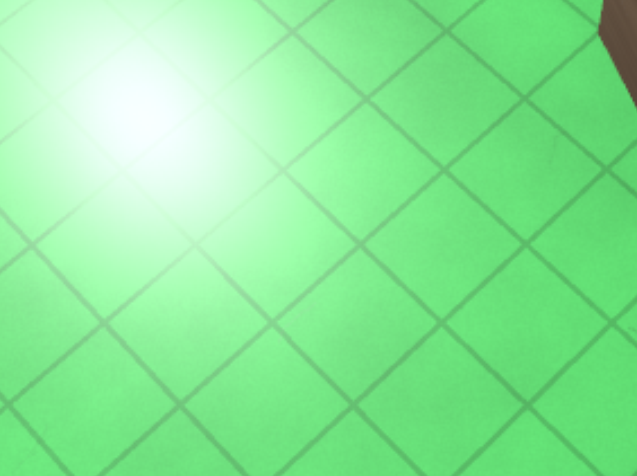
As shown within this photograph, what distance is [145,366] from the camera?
226mm

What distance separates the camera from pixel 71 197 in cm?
24.5

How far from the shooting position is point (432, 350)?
21.7cm

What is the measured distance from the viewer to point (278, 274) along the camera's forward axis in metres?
0.229

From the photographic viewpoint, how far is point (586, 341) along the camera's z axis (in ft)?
0.695

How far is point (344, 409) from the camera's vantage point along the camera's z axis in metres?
0.215
